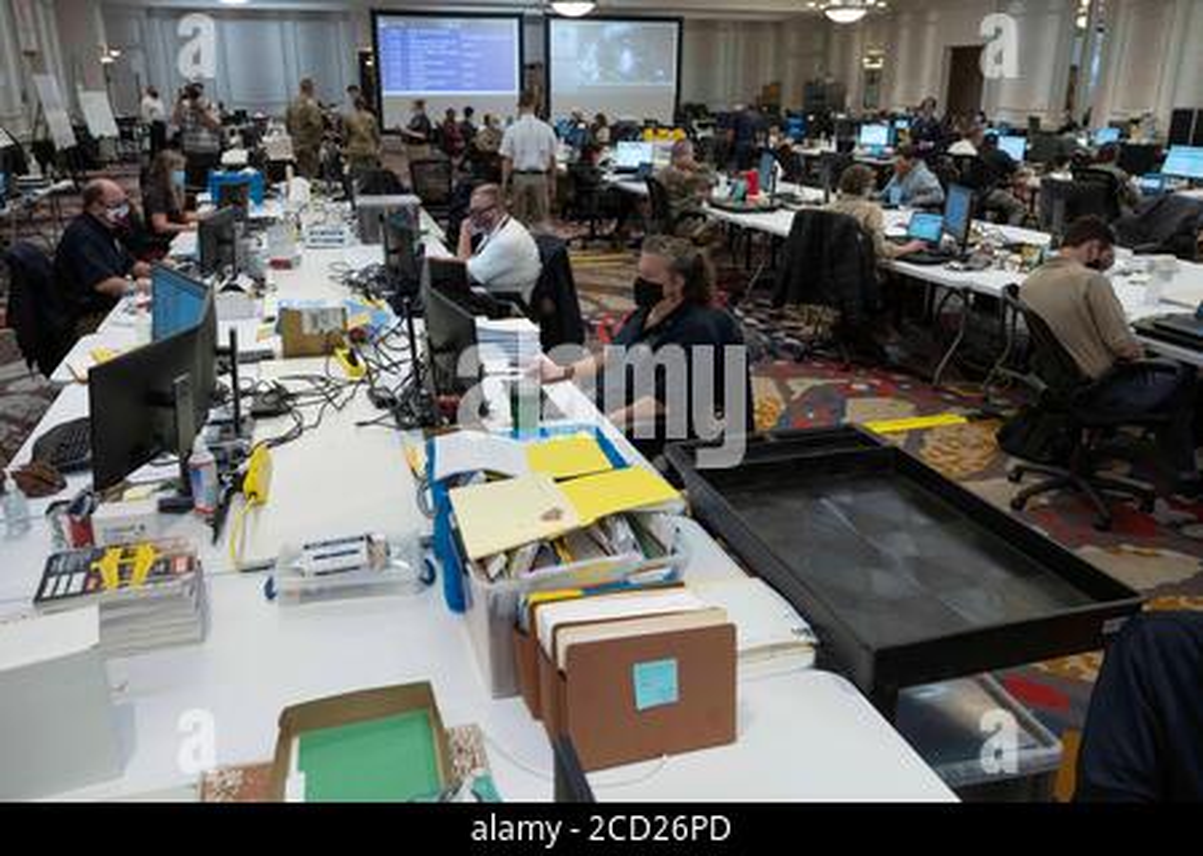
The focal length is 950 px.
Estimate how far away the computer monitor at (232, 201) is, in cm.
653.9
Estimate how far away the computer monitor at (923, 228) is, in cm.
589.1
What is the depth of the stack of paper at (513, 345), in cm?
313.1
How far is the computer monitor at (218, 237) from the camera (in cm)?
485.2
